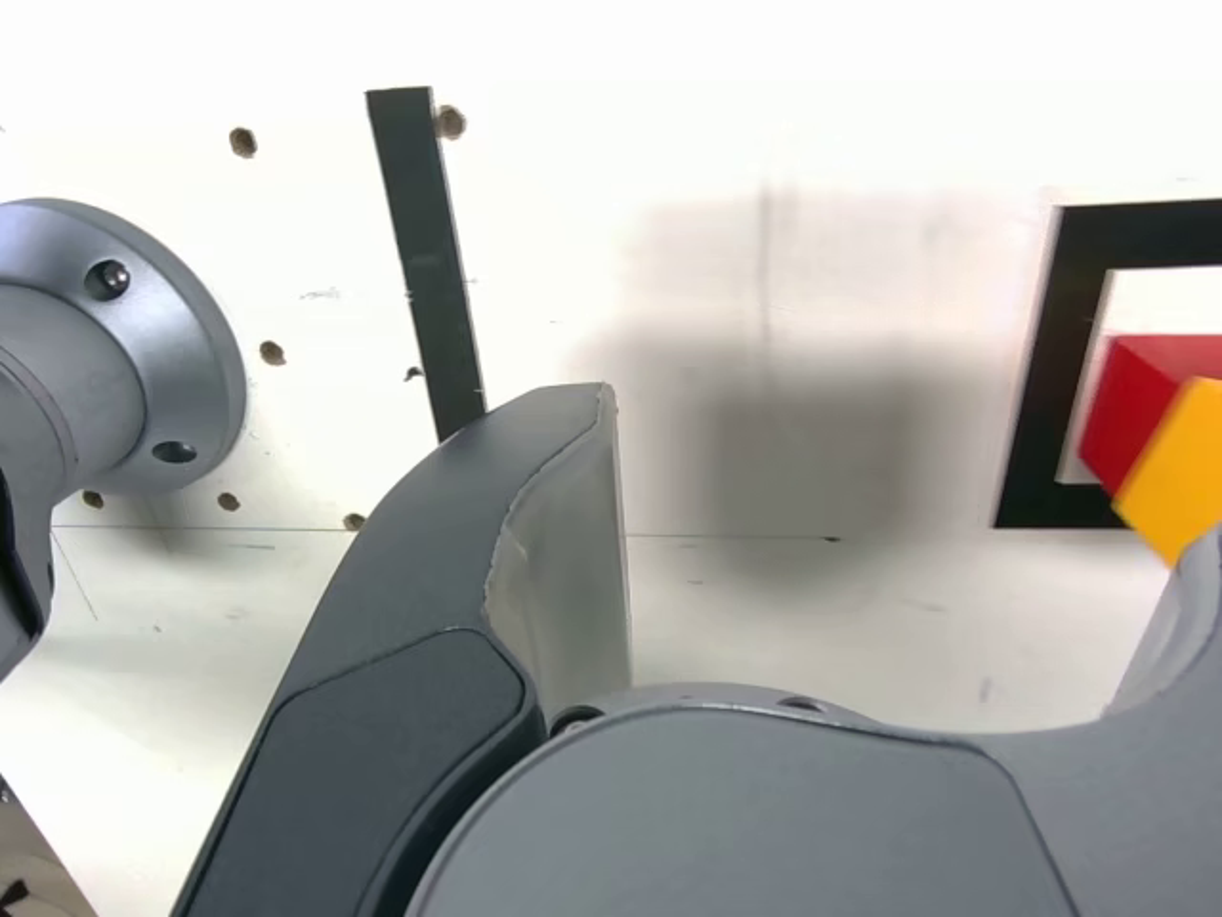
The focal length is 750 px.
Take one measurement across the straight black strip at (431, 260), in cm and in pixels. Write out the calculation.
True size ≈ 1.9 cm
Edges: (401, 266), (459, 256)
Size in the image = sqrt((459 - 401)^2 + (266 - 256)^2) = 59 px
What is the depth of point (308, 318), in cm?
24.4
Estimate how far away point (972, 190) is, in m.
0.20
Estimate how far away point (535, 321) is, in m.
0.24
